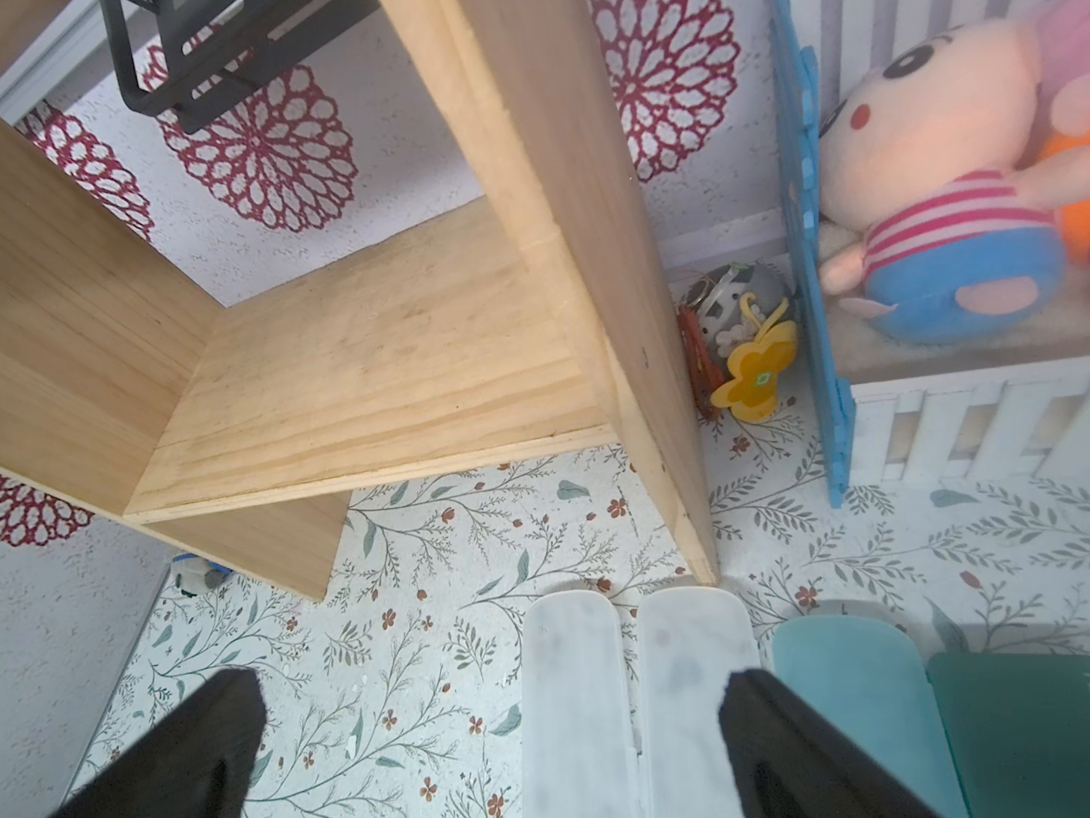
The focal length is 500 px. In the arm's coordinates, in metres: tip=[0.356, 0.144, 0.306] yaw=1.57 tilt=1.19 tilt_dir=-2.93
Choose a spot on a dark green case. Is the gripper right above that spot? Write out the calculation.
Dark green case: at (1069, 799)
Where the gripper would land: (724, 804)
Error right in the picture ≈ 0.155 m
Error up in the picture ≈ -0.001 m
Picture right, in the arm's axes = (cos(yaw), sin(yaw)) = (cos(1.57), sin(1.57)) = (0.001, 1.000)
Picture up, in the arm's axes = (-sin(yaw), cos(yaw)) = (-1.000, 0.001)
Move = error right × picture right + error up × picture up = 0.155 × (0.001, 1.000) + (-0.001) × (-1.000, 0.001) = (0.001, 0.155) m
Goal = tip + move = (0.356, 0.144) + (0.001, 0.155) = (0.357, 0.299) m
Distance to move = √(0.001² + 0.155²) = 0.155 m
Lined up (within 0.02 m)? 0.155 ≥ 0.02, so no
